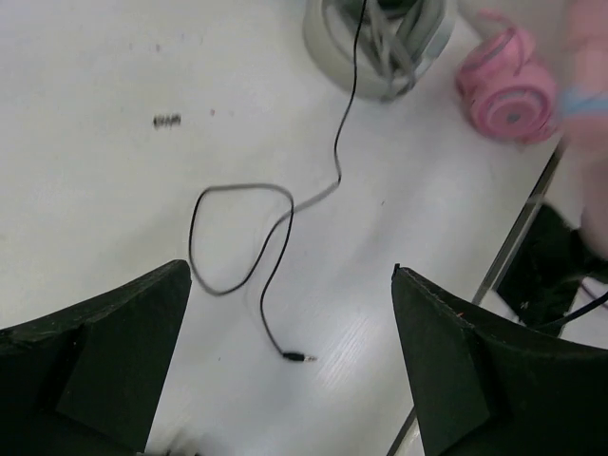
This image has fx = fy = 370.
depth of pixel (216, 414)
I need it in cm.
Estimated at 31.0 cm.
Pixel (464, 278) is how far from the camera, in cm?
Its depth is about 46.3 cm.
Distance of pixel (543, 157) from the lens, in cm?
61.6 cm, roughly.
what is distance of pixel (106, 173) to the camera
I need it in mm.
Looks like 337 mm.
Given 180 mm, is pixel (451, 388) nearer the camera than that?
Yes
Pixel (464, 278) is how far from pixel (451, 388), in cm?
Around 40.8 cm, point to point.
